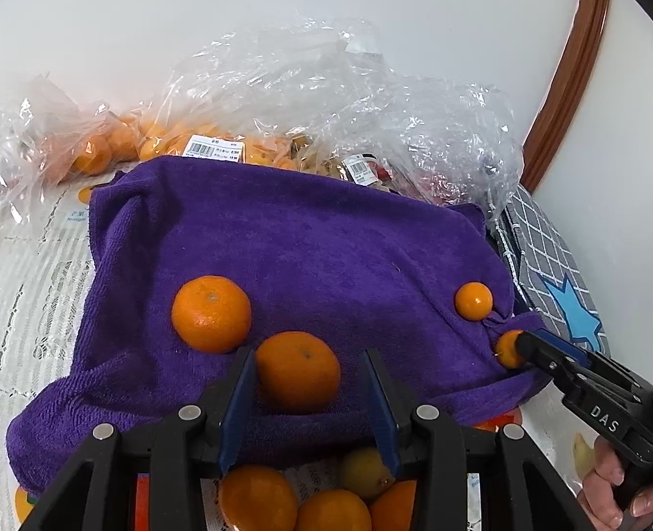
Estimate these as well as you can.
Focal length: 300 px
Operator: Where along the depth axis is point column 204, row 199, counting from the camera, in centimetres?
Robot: 22.3 centimetres
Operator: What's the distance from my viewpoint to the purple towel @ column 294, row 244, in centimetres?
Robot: 23.2 centimetres
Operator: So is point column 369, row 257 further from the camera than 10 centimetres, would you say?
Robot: yes
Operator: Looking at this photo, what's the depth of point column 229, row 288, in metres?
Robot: 0.143 metres
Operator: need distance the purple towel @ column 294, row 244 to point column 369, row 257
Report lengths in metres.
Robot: 0.066 metres
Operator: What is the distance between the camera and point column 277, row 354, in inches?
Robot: 4.8 inches
